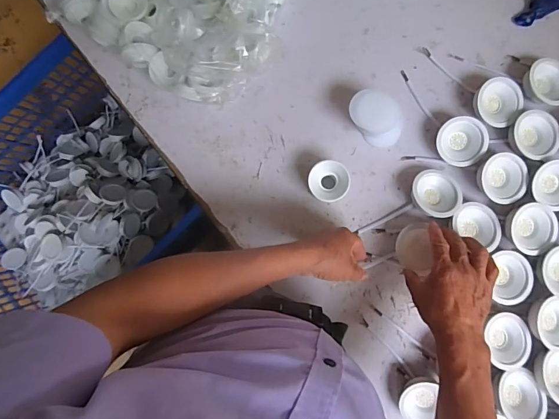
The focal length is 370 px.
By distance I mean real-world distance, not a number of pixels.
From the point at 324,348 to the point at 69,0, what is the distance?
24.80 inches

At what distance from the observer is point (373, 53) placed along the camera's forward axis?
583mm

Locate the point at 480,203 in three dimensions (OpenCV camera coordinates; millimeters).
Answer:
(297, -11, 552)

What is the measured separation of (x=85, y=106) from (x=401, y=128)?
1.131 meters

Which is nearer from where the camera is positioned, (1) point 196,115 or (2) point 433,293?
(2) point 433,293

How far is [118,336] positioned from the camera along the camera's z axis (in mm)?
328

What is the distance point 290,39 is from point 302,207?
279 mm

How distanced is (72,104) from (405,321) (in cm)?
123.5

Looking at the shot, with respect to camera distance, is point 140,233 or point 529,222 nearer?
point 529,222

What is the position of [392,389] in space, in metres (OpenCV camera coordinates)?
(0.164, 0.256, 0.570)

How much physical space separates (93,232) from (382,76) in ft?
2.971

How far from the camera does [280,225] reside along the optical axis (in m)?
0.587

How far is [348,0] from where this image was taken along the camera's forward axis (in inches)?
23.16

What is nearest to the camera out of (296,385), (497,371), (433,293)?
(296,385)

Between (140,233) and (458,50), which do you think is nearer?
(458,50)

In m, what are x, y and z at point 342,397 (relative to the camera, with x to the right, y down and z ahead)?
(0.053, 0.153, 0.328)

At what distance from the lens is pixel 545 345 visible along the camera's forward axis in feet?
1.736

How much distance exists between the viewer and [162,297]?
36.0 cm

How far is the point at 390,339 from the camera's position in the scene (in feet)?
1.887

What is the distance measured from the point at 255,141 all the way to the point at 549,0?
0.514 metres

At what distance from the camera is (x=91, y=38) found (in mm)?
597

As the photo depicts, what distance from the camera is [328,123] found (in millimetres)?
589

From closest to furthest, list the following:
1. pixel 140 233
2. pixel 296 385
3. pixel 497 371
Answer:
1. pixel 296 385
2. pixel 497 371
3. pixel 140 233
